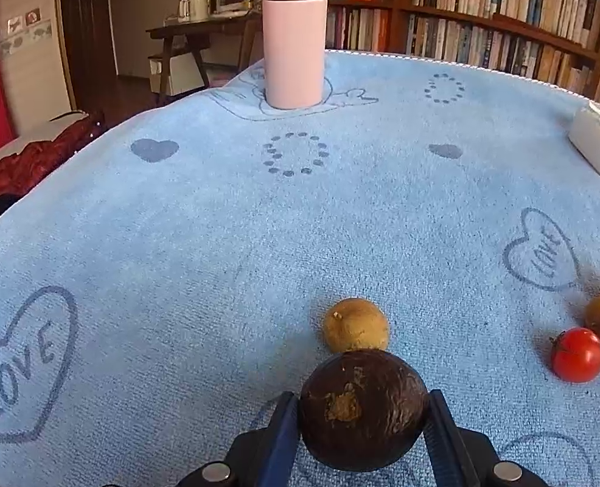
> How do the blue cloth located at (182, 268) and pixel (181, 464) compare, which is closer to the camera?
pixel (181, 464)
> Estimate the distance from the camera to pixel (366, 147).
approximately 29 centimeters
> I'd like to know the distance between pixel (181, 464) and pixel (453, 117).
approximately 38 centimeters
> Could you check which is nearer to the camera, the dark round fruit located at (361, 410) or pixel (260, 259)?
the dark round fruit located at (361, 410)
> Estimate depth: pixel (427, 102).
approximately 39 centimeters
> Does pixel (453, 117) appear closer to the camera than pixel (445, 330) in this picture?
no
> Say the depth of pixel (283, 326).
approximately 17 centimeters
